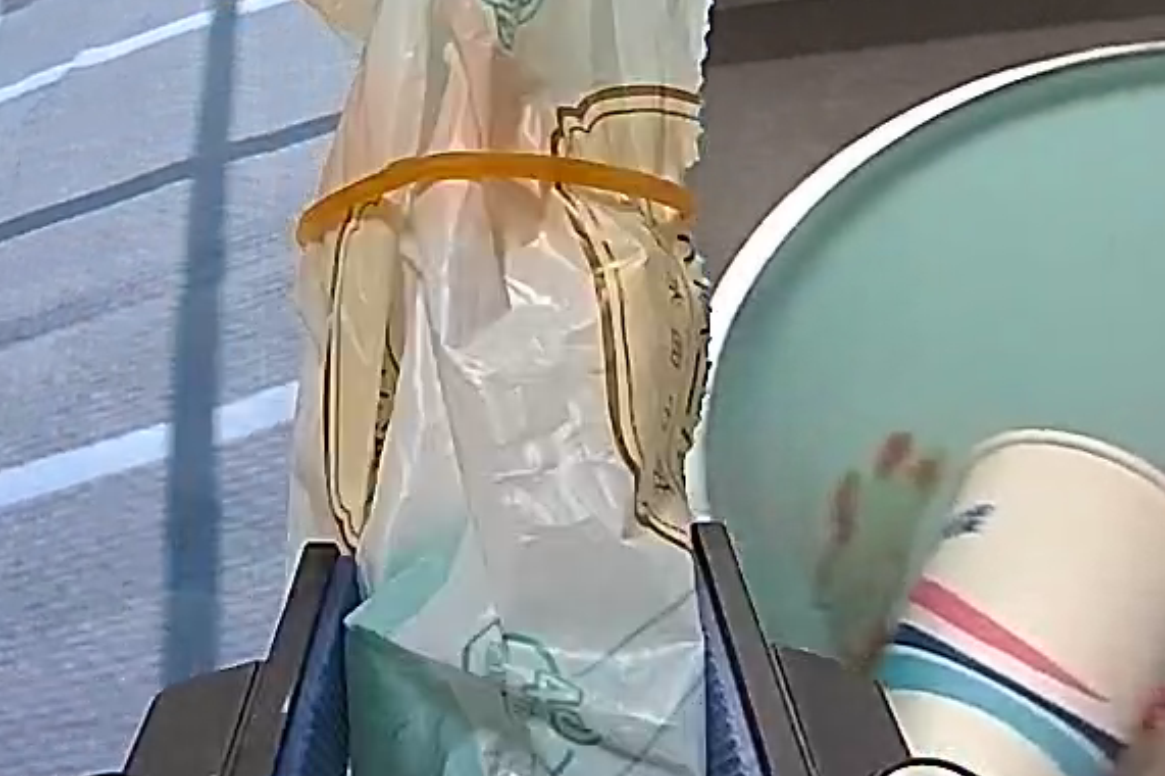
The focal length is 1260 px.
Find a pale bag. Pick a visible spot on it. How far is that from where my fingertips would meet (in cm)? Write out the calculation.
Where the fingertips would meet: pixel (508, 604), depth: about 12.9 cm
Pale bag: pixel (496, 237), depth: about 12.3 cm
Forward = object depth - fingertip depth = 12.3 - 12.9 = -0.6 cm
Right of the fingertips: about -0.1 cm
Down from the fingertips: about -3.8 cm
Total distance = sqrt(forward^2 + right^2 + down^2) = sqrt((-0.6)^2 + (-0.1)^2 + (-3.8)^2) = 3.8 cm
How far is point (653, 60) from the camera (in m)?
0.136
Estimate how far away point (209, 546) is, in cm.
21.1
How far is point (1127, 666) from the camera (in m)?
0.225
